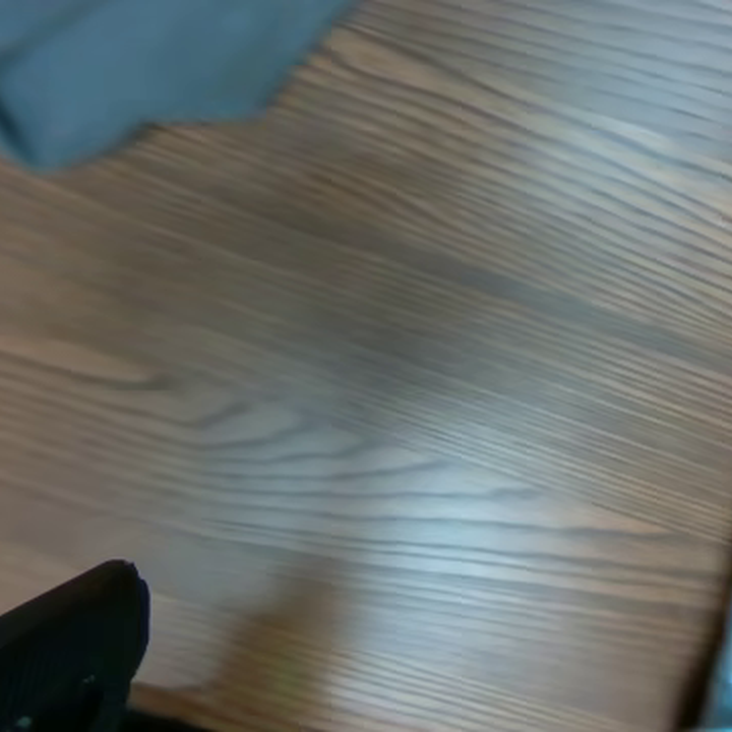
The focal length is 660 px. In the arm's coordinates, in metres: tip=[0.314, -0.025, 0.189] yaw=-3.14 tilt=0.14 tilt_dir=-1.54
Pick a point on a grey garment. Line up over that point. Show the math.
Grey garment: at (78, 59)
Where the gripper would land: (465, 301)
Gap right in the picture ≈ -0.116 m
Gap up in the picture ≈ 0.087 m
Picture right, in the arm's axes = (cos(yaw), sin(yaw)) = (cos(-3.14), sin(-3.14)) = (-1.000, -0.002)
Picture up, in the arm's axes = (-sin(yaw), cos(yaw)) = (0.002, -1.000)
Move = gap right × picture right + gap up × picture up = -0.116 × (-1.000, -0.002) + 0.087 × (0.002, -1.000) = (0.116, -0.087) m
New position = tip + move = (0.314, -0.025) + (0.116, -0.087) = (0.430, -0.112) m
Length of the move = √(0.116² + (-0.087)²) = 0.145 m
Lined up before the move (within 0.02 m)? 0.145 ≥ 0.02, so no
